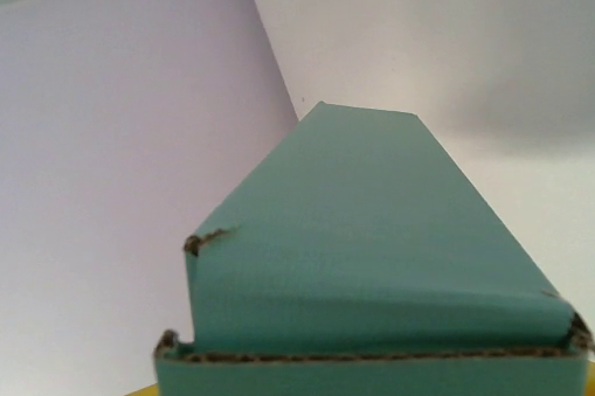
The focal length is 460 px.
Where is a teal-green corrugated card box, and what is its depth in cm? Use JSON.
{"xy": [379, 326], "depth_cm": 5.0}
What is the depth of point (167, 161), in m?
0.65
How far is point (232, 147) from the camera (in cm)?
67.2
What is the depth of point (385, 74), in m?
0.32
